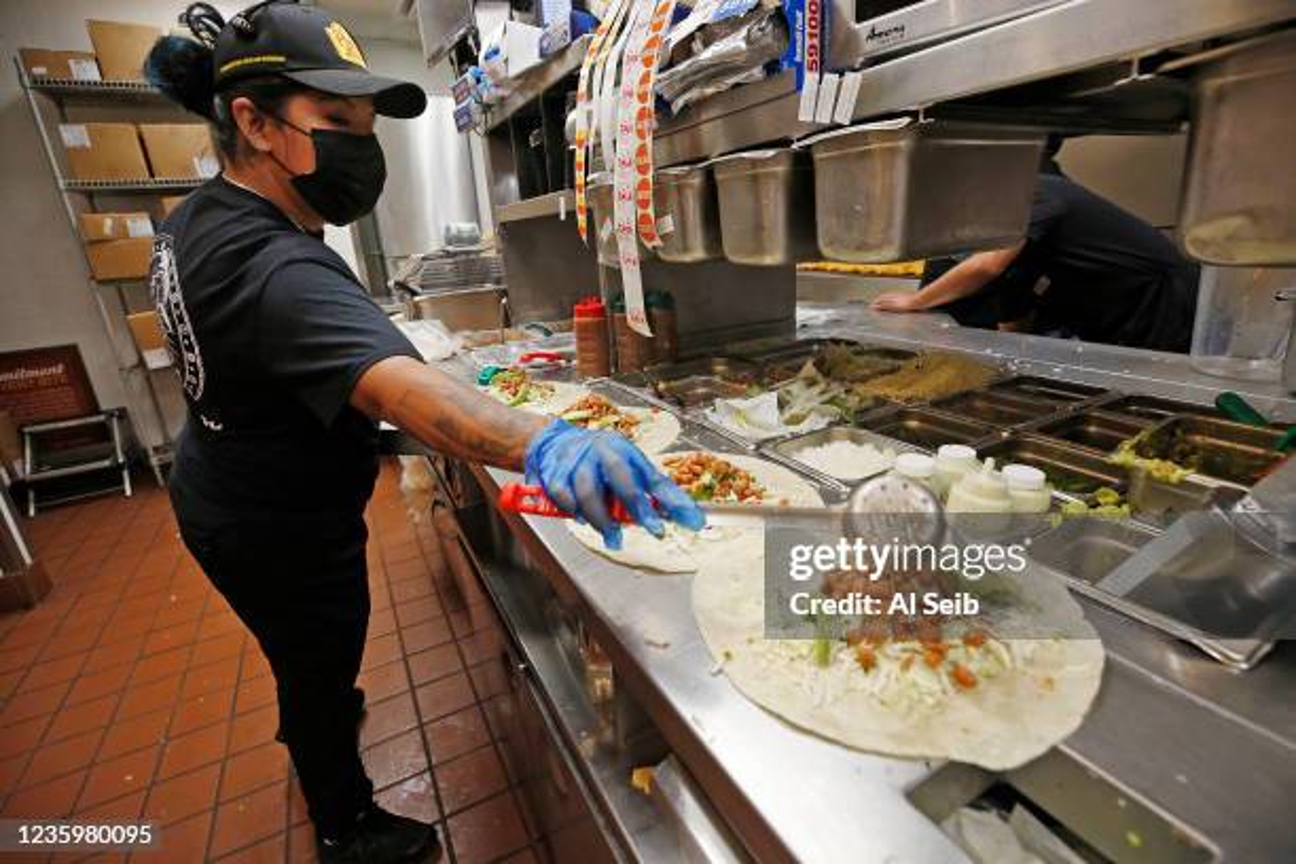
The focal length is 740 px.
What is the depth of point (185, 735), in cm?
137.9
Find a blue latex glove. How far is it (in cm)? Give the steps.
Position in the image: (604, 477)
Opposite edges: (528, 445), (704, 524)
Apparent span = √((704 − 528)² + (524 − 445)²) = 193 px
Actual span ≈ 15.3 cm
Depth = focal length × actual span / apparent span = 740 × 15.3 / 193 = 58.7 cm
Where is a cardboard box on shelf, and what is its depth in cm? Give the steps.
Position in the image: (104, 151)
Opposite edges: (60, 136), (147, 164)
Apparent span = √((147 − 60)² + (164 − 136)²) = 91 px
Actual span ≈ 30.5 cm
Depth = focal length × actual span / apparent span = 740 × 30.5 / 91 = 248.0 cm
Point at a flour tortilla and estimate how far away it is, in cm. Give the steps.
Position in the image: (926, 729)
Opposite edges: (710, 649), (1087, 708)
Apparent span = √((1087 − 710)² + (708 − 649)²) = 382 px
Actual span ≈ 26.7 cm
Depth = focal length × actual span / apparent span = 740 × 26.7 / 382 = 51.7 cm
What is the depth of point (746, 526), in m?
0.746
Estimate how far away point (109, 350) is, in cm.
282.0
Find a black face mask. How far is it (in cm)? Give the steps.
Position in the image: (339, 174)
Opposite edges: (280, 117), (367, 212)
Apparent span = √((367 − 280)² + (212 − 117)²) = 129 px
Actual span ≈ 15.6 cm
Depth = focal length × actual span / apparent span = 740 × 15.6 / 129 = 89.5 cm
